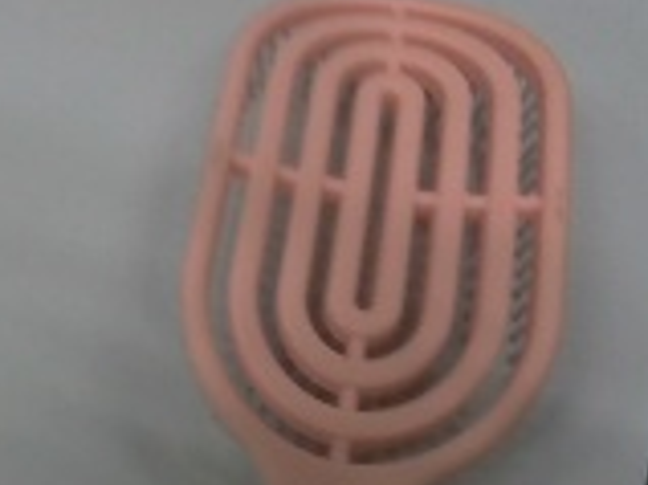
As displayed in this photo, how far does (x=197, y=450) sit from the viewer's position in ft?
0.62

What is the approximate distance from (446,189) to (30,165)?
0.339ft

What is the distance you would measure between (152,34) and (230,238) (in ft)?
0.25

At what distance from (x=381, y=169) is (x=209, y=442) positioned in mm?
69

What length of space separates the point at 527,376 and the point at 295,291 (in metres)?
0.05

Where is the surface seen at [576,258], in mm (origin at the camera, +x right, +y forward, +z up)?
(57, 218, -4)

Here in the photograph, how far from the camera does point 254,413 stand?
0.17m

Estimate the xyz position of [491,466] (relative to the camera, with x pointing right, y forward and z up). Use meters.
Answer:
(0.035, 0.194, -0.048)

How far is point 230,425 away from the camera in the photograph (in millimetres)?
166

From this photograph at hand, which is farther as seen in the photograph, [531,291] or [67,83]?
[67,83]

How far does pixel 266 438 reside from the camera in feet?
0.55

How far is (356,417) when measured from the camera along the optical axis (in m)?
0.17

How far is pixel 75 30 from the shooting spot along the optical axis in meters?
0.24

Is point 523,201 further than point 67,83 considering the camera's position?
No

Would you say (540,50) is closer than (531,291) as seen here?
No

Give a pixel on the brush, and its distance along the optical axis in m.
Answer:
(372, 262), 0.185 m

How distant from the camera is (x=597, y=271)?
218 mm

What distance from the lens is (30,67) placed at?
232 millimetres
